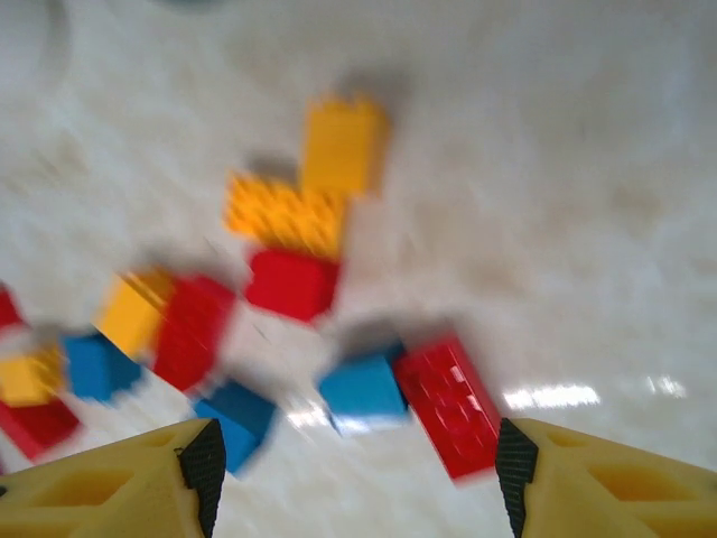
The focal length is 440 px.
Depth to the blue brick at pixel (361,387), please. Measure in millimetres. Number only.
211

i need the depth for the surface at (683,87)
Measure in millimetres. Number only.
179

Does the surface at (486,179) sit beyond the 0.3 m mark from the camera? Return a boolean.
False

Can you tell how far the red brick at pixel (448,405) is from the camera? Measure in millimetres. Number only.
207

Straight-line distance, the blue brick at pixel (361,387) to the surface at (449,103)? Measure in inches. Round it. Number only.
6

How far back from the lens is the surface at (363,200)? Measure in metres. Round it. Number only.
0.23

